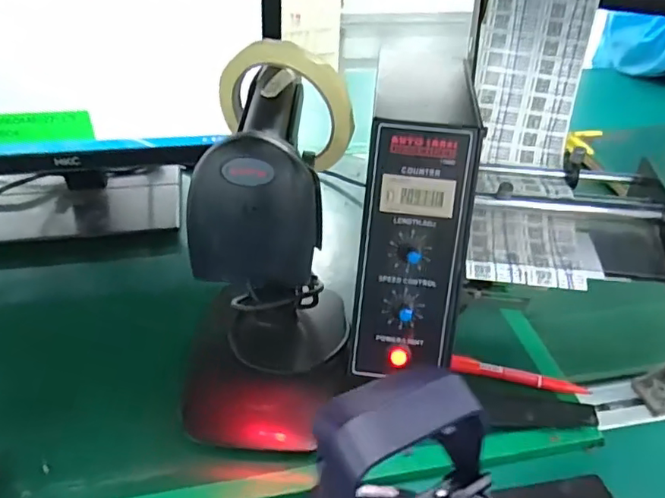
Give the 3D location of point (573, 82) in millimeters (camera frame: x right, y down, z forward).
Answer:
(187, -130, 438)

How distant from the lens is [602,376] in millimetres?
518

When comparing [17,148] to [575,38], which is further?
[17,148]

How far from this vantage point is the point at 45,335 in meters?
0.495

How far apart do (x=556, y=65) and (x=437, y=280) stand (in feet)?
0.650

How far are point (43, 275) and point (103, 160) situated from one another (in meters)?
0.137

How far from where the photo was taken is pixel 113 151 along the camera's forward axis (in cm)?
61.3

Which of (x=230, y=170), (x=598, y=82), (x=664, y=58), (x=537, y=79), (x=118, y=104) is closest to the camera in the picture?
(x=230, y=170)

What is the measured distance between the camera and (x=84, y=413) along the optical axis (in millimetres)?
428

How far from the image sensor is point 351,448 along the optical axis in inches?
9.27

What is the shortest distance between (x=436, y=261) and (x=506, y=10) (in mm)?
202

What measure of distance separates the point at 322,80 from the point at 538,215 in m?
0.184

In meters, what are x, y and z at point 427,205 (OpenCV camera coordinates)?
(0.062, -0.029, 0.370)

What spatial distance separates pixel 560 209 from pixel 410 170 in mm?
127

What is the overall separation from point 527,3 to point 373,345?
0.281 m

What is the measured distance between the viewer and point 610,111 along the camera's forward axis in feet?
3.782

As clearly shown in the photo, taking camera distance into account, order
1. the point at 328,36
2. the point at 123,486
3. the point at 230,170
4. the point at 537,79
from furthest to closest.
the point at 328,36, the point at 537,79, the point at 123,486, the point at 230,170

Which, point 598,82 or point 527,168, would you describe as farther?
point 598,82

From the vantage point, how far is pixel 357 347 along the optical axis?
0.398 metres

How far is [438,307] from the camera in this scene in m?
0.388

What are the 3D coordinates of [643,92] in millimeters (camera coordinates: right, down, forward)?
(627, -315, 1138)

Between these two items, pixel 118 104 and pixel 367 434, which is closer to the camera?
pixel 367 434

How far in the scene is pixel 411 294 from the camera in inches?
15.28
